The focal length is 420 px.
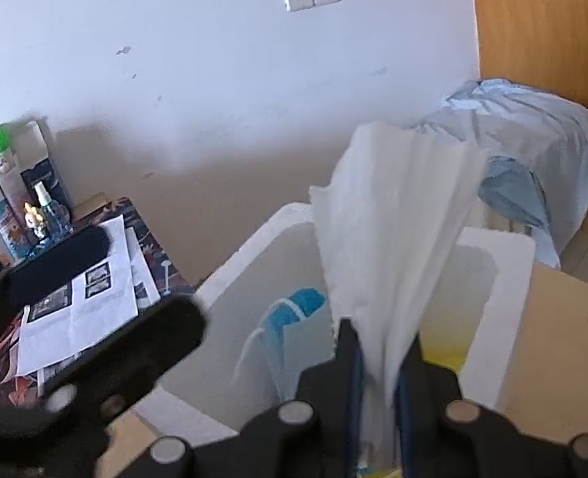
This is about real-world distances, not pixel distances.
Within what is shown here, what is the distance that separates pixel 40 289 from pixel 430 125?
4.515ft

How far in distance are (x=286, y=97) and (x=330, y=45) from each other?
0.670 ft

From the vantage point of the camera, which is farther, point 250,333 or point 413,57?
point 413,57

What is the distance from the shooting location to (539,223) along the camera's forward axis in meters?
1.081

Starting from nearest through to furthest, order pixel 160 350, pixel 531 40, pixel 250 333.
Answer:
1. pixel 160 350
2. pixel 250 333
3. pixel 531 40

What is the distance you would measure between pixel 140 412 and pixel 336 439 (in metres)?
0.143

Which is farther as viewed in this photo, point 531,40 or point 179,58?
point 531,40

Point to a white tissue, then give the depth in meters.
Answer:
(396,224), 0.118 meters

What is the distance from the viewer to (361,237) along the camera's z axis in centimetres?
12.2

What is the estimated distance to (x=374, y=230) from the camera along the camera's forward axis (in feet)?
0.388

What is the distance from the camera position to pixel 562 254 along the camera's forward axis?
1361 mm

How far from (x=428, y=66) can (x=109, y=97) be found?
1056 mm

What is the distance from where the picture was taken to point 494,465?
58 mm

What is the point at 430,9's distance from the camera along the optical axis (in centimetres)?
123.1

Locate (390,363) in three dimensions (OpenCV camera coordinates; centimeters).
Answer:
(2.3, 3.1, 9.8)

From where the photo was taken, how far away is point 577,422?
0.815 ft

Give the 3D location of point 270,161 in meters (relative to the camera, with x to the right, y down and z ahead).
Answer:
(-0.068, -0.213, 1.151)

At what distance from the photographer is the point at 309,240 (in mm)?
283
